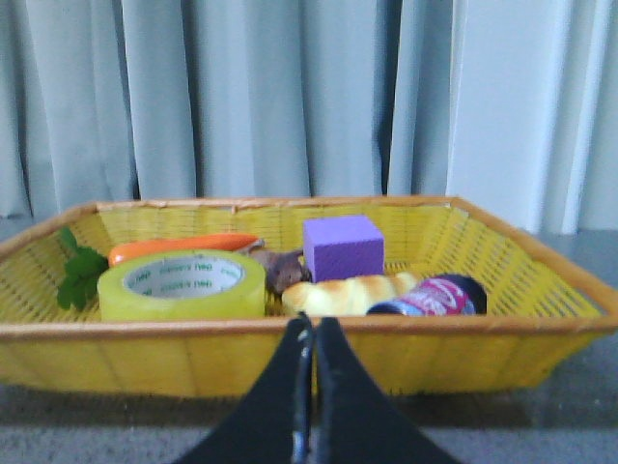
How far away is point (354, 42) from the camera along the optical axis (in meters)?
0.610

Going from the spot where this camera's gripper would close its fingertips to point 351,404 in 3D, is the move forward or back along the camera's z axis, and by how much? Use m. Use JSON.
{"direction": "back", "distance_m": 0.042}

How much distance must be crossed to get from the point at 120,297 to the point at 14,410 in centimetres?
8.3

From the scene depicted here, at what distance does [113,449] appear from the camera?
0.803ft

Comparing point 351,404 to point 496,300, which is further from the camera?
point 496,300

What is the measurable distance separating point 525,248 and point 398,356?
0.154 meters

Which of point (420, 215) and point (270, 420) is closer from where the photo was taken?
point (270, 420)

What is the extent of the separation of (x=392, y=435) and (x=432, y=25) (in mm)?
627

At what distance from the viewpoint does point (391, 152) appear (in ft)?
2.123

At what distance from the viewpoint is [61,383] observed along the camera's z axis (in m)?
0.267

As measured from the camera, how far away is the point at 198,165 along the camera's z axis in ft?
2.200

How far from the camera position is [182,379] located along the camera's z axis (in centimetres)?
26.1

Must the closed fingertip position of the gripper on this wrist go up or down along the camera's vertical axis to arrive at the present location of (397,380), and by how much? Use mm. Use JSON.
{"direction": "down", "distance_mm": 55}

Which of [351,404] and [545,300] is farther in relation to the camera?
[545,300]

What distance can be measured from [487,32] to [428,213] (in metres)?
0.267

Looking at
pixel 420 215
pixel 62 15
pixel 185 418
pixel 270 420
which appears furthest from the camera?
pixel 62 15

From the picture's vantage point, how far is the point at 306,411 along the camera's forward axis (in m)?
0.078

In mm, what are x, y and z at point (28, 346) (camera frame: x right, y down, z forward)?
(-142, 62, 238)

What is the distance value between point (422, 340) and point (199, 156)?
50.9cm

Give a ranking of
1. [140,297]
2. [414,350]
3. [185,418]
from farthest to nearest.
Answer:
[140,297]
[185,418]
[414,350]

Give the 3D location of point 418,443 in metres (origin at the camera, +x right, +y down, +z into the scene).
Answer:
(0.014, 0.030, 0.065)

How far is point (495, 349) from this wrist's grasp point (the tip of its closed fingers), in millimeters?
155

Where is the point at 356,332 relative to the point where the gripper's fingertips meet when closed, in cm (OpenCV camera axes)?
(2.0, 2.1, 10.9)

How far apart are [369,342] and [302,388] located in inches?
6.17

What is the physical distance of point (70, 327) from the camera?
0.747 ft

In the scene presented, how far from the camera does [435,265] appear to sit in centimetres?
46.4

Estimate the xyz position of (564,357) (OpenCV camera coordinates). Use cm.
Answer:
(13.1, 7.0, 24.9)
